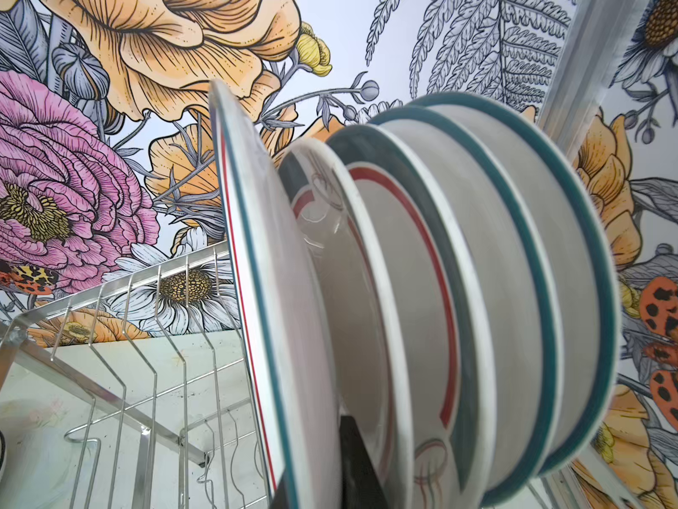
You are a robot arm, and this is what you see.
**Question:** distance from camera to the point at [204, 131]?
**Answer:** I'd say 13.9 inches.

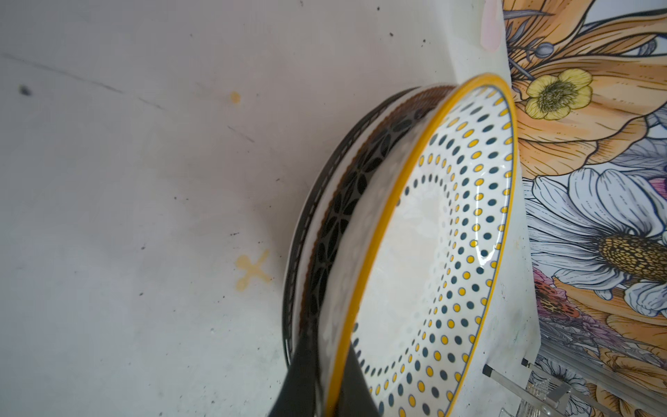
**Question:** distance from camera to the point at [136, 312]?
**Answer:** I'd say 3.9 inches.

